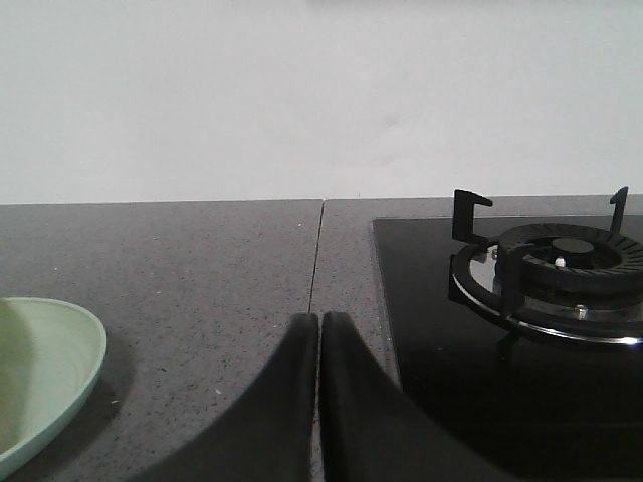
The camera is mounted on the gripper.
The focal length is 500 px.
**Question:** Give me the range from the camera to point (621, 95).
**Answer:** ~60.8 cm

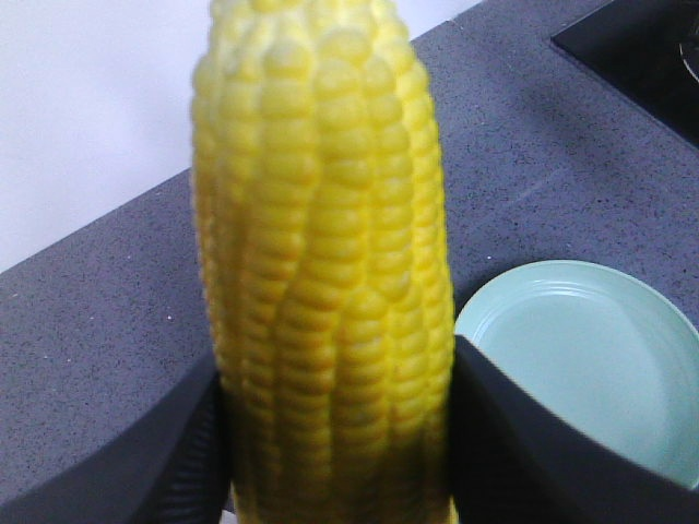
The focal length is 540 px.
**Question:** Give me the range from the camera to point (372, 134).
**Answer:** ~8.1 cm

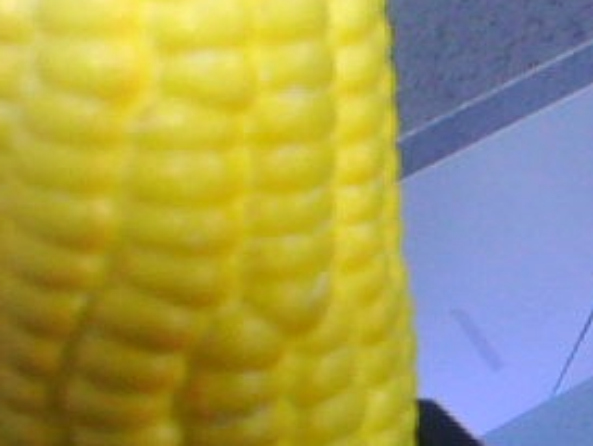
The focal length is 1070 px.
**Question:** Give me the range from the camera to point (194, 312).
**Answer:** ~8.4 cm

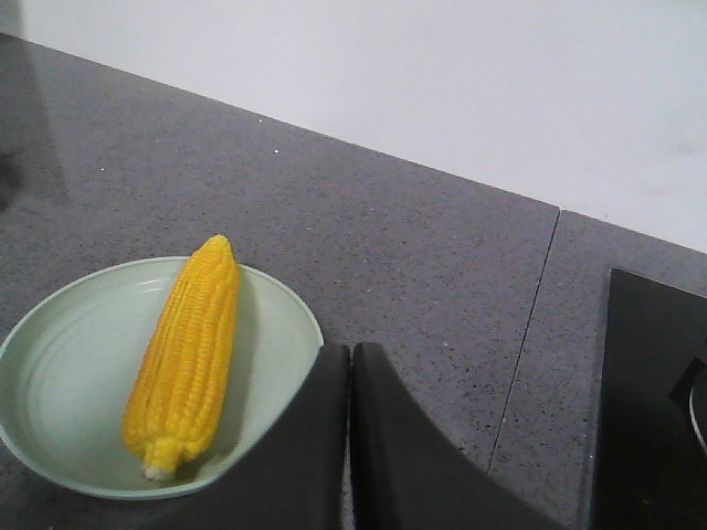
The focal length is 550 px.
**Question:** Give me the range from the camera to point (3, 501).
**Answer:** ~27.2 cm

